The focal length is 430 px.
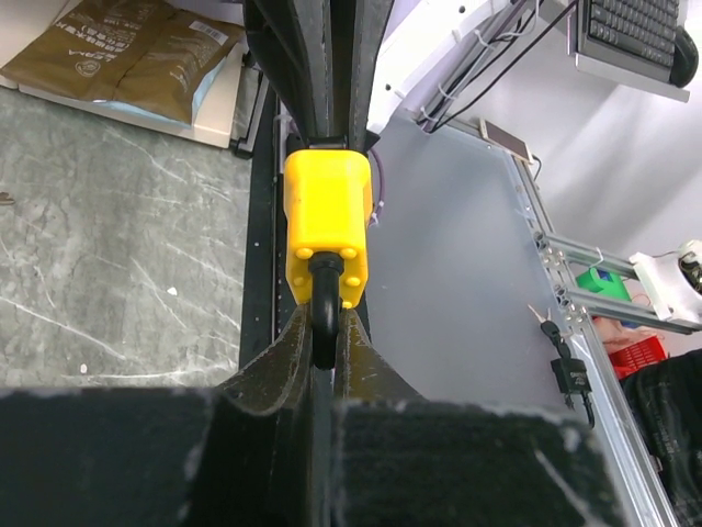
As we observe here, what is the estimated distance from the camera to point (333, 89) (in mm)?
150

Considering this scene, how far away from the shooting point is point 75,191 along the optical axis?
0.45 metres

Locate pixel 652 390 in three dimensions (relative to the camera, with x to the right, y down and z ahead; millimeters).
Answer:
(607, 249, 851)

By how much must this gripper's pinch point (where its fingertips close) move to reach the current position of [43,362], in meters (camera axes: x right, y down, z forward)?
(-0.250, 0.063, 0.206)

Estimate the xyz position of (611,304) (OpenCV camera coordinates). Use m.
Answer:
(0.476, 0.070, 0.774)

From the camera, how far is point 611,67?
0.60 m

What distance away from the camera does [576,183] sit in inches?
48.24

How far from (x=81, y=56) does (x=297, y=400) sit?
0.58m

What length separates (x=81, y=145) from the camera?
0.48 metres

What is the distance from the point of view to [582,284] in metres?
0.81

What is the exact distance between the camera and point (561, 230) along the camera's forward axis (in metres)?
1.40

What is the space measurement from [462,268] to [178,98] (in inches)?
17.96

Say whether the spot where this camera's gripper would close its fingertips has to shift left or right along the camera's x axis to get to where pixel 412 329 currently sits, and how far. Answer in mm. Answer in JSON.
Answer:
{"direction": "right", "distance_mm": 87}

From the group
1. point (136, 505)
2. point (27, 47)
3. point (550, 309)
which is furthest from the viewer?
point (550, 309)

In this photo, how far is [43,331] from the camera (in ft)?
1.20

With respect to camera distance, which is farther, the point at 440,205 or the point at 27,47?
the point at 440,205

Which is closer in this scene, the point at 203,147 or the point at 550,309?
the point at 203,147

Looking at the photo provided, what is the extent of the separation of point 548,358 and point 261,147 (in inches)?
20.83

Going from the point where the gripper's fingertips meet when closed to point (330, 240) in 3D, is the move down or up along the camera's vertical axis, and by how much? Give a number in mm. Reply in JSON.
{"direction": "up", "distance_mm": 25}

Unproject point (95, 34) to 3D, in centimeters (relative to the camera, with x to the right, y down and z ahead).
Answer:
(-31.3, -28.5, 52.3)

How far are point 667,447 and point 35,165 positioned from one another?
1.09 m

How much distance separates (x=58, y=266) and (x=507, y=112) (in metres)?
0.94

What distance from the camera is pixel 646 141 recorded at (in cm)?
113.0

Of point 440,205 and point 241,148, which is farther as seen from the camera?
point 440,205

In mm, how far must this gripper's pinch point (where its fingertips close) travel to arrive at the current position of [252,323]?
333

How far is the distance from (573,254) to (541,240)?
0.08 m

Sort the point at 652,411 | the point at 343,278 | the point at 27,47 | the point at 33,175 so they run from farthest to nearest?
the point at 652,411 > the point at 27,47 > the point at 33,175 > the point at 343,278
